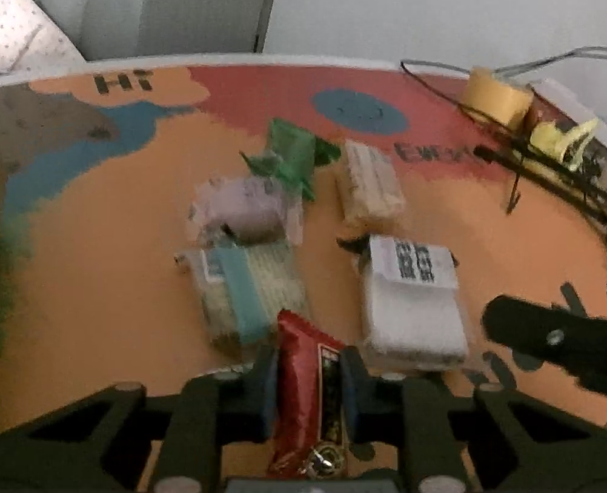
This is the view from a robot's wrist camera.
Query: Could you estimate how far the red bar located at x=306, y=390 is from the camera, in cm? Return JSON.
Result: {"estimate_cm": 12.8}
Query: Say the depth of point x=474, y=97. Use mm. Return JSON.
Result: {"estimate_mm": 472}
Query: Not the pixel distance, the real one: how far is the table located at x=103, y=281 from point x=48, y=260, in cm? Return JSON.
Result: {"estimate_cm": 3.5}
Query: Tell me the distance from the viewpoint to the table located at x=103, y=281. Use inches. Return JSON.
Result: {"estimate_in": 8.2}
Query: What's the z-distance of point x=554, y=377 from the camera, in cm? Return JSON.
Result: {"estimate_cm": 22.4}
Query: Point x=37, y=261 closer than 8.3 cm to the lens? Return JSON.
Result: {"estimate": false}
